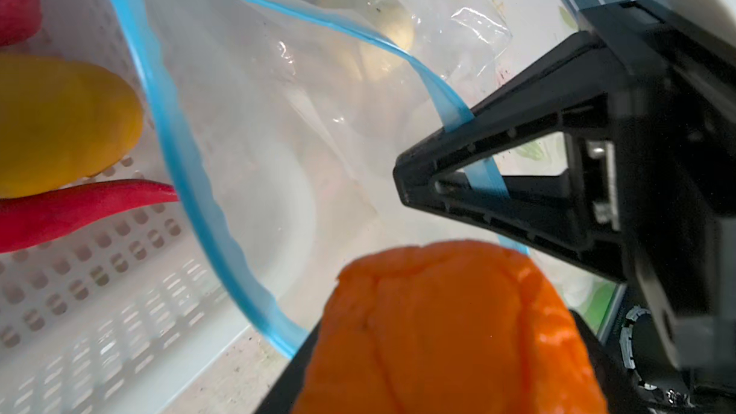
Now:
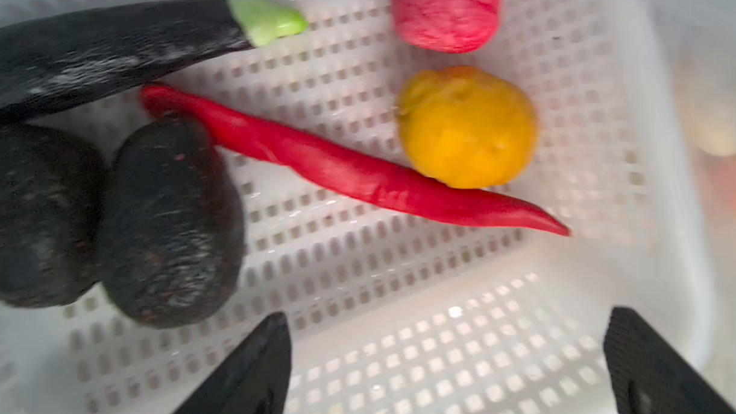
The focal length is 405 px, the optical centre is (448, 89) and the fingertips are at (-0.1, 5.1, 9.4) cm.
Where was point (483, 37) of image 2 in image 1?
[7, 13]
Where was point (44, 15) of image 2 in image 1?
out of view
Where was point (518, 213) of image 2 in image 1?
[115, 197]
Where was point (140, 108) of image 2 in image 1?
out of view
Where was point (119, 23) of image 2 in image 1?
out of view
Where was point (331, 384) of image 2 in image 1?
out of view
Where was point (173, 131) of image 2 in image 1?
out of view
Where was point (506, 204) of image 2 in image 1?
[106, 192]
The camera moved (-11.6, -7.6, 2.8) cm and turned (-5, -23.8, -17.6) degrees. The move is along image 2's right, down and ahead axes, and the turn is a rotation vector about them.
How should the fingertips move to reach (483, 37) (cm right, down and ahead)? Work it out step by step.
Same point in image 1: (7, 13)
Lens distortion: small
Without the rotation = (7, 13) rotated by (5, 23.8, 17.6) degrees = (297, -78)
Parallax in x = 297 - 483 = -186 px
Pixels from centre = 297 - 448 = -151 px
Depth = (focal length * move right - pixels from centre * move ahead) / parallax = (405 * (-11.6) - (-151) * 2.8) / (-186) = (-4698 - (-422.8)) / (-186) = -4275.2 / (-186) = 23.0 cm
Right of the camera ≈ 2.0 cm
Down from the camera ≈ -2.8 cm
From the fingertips = (right, down, depth) - fingertips = (2.0, -2.8, 23.0) - (-0.1, 5.1, 9.4) = (2.1, -7.9, 13.6) cm
Between the fingers? no
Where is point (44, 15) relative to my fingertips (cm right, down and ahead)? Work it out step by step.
Same point in image 1: out of view, so can't triangulate
Depth by eye ≈ 19.8 cm
Right of the camera = (x - centre x) * depth / focal length = (44 - 448) * 19.8 / 405 = -19.8 cm
Down from the camera = (y - centre y) * depth / focal length = (15 - 89) * 19.8 / 405 = -3.6 cm
From the fingertips = (right, down, depth) - fingertips = (-19.8, -3.6, 19.8) - (-0.1, 5.1, 9.4) = (-19.7, -8.7, 10.4) cm
Between the fingers? no
